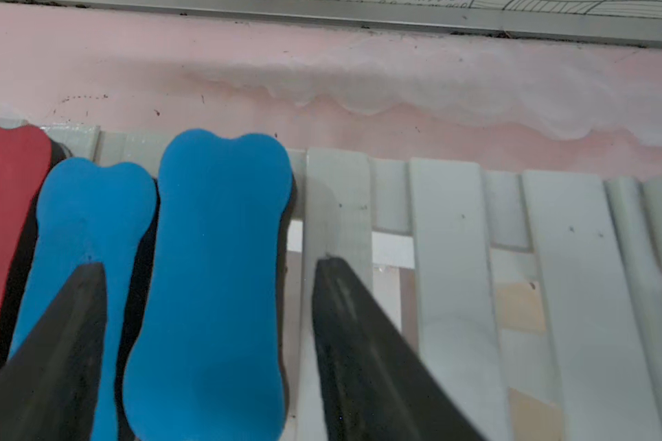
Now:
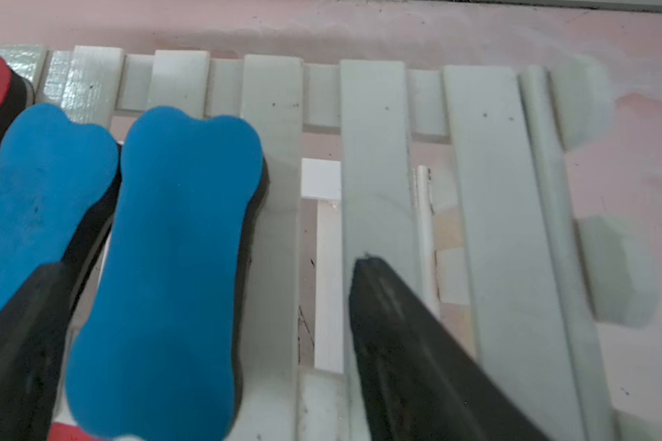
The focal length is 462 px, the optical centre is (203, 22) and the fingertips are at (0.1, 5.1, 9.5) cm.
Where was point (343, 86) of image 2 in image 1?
[414, 188]
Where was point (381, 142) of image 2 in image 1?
[458, 256]
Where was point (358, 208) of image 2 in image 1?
[437, 329]
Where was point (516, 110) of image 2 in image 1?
[606, 226]
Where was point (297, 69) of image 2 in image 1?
[363, 165]
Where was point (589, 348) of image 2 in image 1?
out of view
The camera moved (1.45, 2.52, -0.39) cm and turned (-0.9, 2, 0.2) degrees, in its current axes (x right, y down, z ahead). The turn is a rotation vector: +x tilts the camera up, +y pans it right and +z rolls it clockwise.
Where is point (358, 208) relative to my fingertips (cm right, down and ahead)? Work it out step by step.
Match in image 1: (437, 329)
Lens distortion: small
Without the rotation = (437, 329) rotated by (0.9, -2, -0.2) degrees = (416, 313)
Disparity in y = 313 - 208 = 105 px
Pixels from centre = 313 - 22 = 291 px
Depth = (focal length · move down - pixels from centre · move ahead) / disparity = (462 · 2.52 - 291 · (-0.39)) / 105 = (1164.24 - (-113.49)) / 105 = 1277.73 / 105 = 12.2 cm
Right of the camera ≈ 4.1 cm
Down from the camera ≈ 4.5 cm
Offset = (right, down, depth) - fingertips = (4.1, 4.5, 12.2) - (0.1, 5.1, 9.5) = (4.0, -0.6, 2.7) cm
If I closed now, would that point be between the fingertips? no
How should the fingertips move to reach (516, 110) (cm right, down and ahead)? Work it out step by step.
Match in image 1: (606, 226)
Lens distortion: small
Without the rotation = (606, 226) rotated by (0.9, -2, -0.2) degrees = (577, 210)
Disparity in y = 210 - 110 = 100 px
Pixels from centre = 210 - 22 = 188 px
Depth = (focal length · move down - pixels from centre · move ahead) / disparity = (462 · 2.52 - 188 · (-0.39)) / 100 = (1164.24 - (-73.32)) / 100 = 1237.56 / 100 = 12.4 cm
Right of the camera ≈ 8.5 cm
Down from the camera ≈ 2.2 cm
Offset = (right, down, depth) - fingertips = (8.5, 2.2, 12.4) - (0.1, 5.1, 9.5) = (8.4, -2.9, 2.9) cm
If I closed now, would that point be between the fingertips? no
